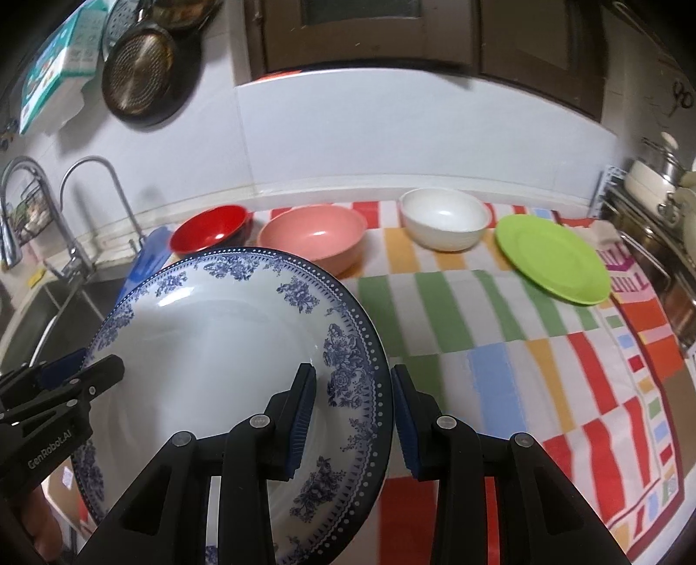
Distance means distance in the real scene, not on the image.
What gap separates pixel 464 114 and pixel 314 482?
0.440 metres

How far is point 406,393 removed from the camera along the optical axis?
0.092 metres

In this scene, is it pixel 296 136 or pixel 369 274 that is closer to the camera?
pixel 369 274

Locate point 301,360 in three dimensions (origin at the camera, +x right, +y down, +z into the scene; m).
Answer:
(-0.024, 0.029, 0.124)

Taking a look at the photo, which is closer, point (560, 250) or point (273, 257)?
point (273, 257)

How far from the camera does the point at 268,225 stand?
11.54 inches

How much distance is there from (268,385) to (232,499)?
0.080 meters

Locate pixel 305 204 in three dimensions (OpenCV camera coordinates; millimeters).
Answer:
(-72, -146, 390)

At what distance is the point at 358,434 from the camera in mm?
91

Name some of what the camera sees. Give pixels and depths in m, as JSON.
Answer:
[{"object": "pink bowl", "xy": [313, 239], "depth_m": 0.319}, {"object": "white bowl", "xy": [444, 217], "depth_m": 0.346}, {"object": "red bowl", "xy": [209, 229], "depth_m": 0.326}, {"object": "green plate", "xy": [553, 261], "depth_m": 0.299}, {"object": "large blue-and-white floral plate", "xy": [218, 348], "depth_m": 0.140}, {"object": "cloth", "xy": [500, 348], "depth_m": 0.216}]

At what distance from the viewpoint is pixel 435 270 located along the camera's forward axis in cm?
29.3

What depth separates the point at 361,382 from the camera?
0.342 feet

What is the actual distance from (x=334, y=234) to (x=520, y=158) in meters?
0.342

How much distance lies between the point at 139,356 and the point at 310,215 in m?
0.250

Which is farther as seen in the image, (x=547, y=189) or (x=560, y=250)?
(x=547, y=189)

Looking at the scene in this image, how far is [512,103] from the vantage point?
10.68 inches

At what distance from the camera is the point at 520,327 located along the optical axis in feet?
0.759

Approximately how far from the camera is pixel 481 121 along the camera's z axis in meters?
0.303
